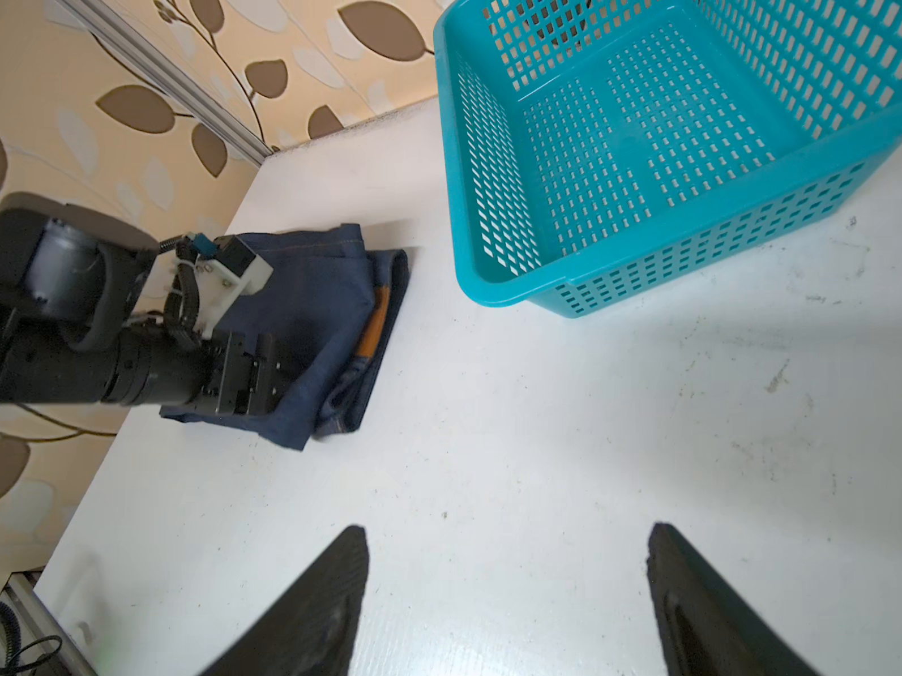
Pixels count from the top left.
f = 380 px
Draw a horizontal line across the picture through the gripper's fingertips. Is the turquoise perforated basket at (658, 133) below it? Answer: No.
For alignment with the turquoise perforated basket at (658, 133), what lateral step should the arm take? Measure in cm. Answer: Close to 13.6 cm to the right.
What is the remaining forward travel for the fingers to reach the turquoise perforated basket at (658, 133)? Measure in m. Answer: The turquoise perforated basket at (658, 133) is 0.301 m ahead.
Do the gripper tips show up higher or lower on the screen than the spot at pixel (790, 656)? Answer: The gripper tips are higher in the frame.
